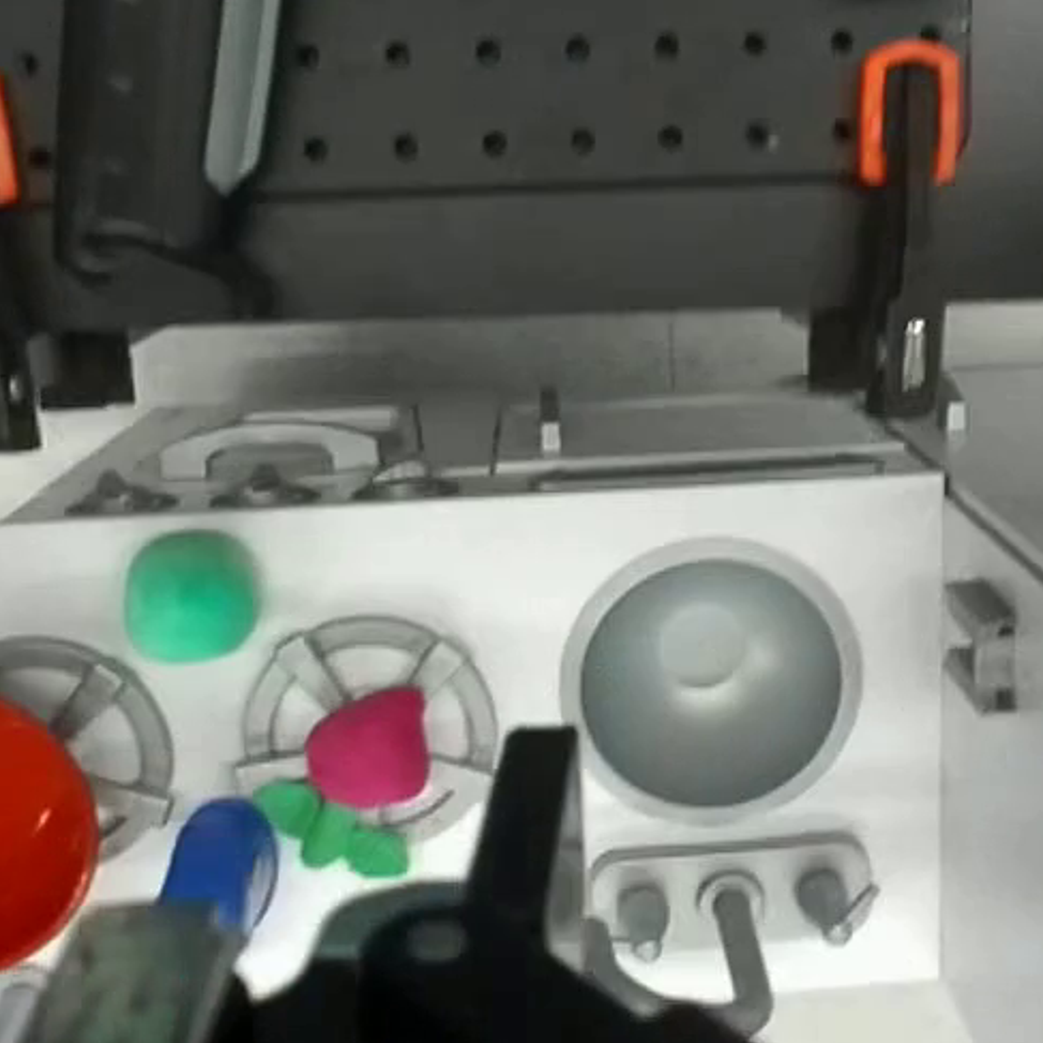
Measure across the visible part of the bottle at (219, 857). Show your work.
Real size: about 5.4 cm
Edge pixels: (177, 837), (274, 883)
Size in pixels = sqrt((274 - 177)^2 + (883 - 837)^2) = 107 px
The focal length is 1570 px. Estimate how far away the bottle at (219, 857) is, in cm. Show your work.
Depth = focal length * real size / size in pixels = 1570 * 5.4 / 107 = 79.2 cm
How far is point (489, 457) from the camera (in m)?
0.83
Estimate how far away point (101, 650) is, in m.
0.81
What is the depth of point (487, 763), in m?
0.84
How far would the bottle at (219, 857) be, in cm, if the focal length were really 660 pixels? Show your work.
Depth = focal length * real size / size in pixels = 660 * 5.4 / 107 = 33.3 cm
